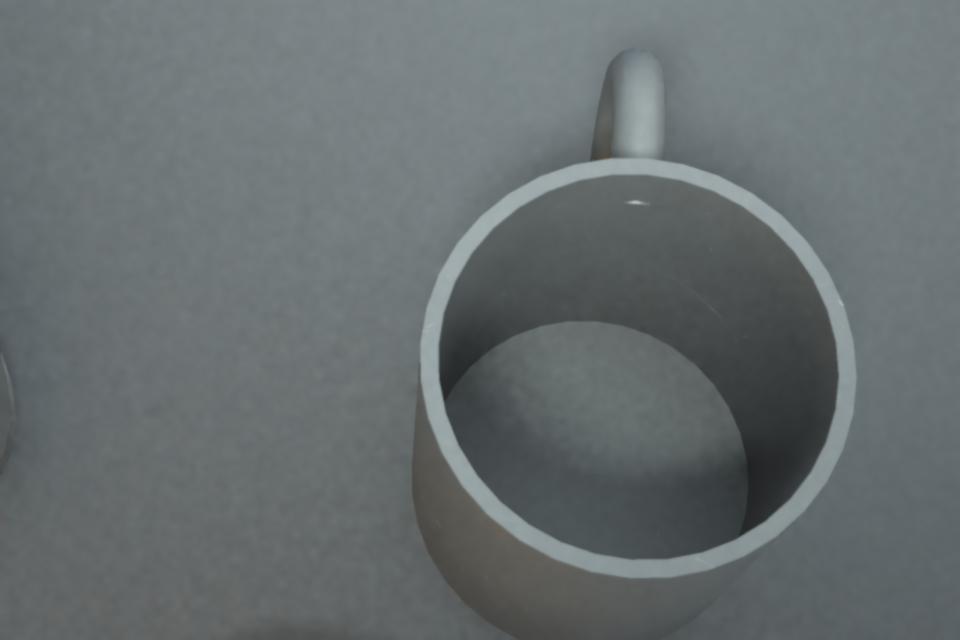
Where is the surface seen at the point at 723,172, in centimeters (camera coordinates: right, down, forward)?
(5.5, -3.3, 42.8)

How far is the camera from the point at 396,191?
42.3 centimetres

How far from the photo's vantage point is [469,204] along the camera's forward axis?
1.387 feet

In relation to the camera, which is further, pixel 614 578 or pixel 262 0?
pixel 262 0

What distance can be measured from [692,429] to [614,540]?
3.0cm

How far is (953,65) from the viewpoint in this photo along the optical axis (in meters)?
0.439

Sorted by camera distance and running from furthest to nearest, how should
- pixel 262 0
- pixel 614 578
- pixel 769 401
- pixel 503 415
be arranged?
pixel 262 0, pixel 503 415, pixel 769 401, pixel 614 578

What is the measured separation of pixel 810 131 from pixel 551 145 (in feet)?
0.194

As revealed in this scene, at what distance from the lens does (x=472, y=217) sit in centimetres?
42.2

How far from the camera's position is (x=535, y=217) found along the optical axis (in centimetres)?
34.0

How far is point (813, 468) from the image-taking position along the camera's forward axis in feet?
1.042

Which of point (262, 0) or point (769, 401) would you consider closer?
point (769, 401)

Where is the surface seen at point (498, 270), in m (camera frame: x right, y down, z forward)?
(0.003, -0.009, 0.356)

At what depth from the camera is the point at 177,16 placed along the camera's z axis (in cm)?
43.3

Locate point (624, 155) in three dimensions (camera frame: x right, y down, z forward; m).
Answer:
(0.026, -0.030, 0.346)

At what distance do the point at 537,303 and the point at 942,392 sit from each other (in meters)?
0.093

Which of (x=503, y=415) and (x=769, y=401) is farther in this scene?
(x=503, y=415)

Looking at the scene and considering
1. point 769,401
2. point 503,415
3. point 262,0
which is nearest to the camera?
point 769,401

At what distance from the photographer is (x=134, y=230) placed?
41.7 centimetres

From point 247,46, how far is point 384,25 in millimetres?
31

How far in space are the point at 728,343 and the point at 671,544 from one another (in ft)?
0.148

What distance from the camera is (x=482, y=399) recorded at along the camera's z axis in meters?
0.405

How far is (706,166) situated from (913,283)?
0.053 metres
